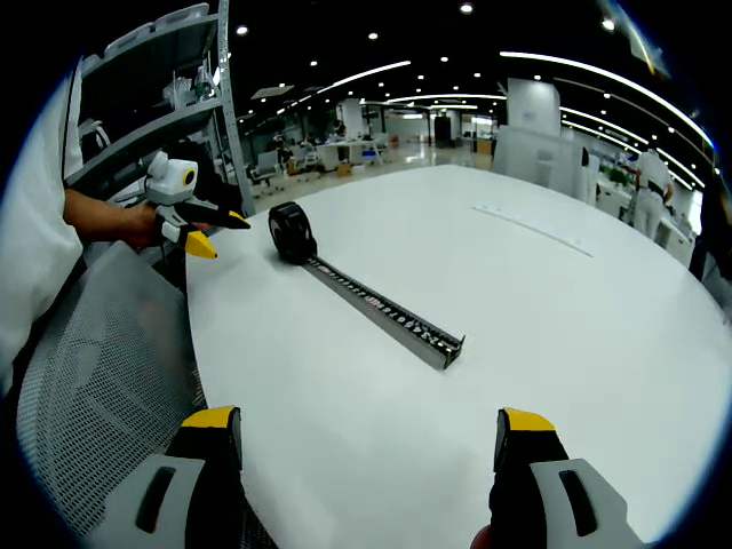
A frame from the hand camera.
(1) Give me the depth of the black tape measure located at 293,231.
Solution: 32.5 cm
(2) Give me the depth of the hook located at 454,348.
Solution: 18.3 cm
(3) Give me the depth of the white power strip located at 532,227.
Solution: 36.2 cm
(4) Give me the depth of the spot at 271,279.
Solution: 32.6 cm
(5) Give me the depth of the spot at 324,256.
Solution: 35.8 cm
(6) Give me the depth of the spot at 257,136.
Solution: 457.3 cm
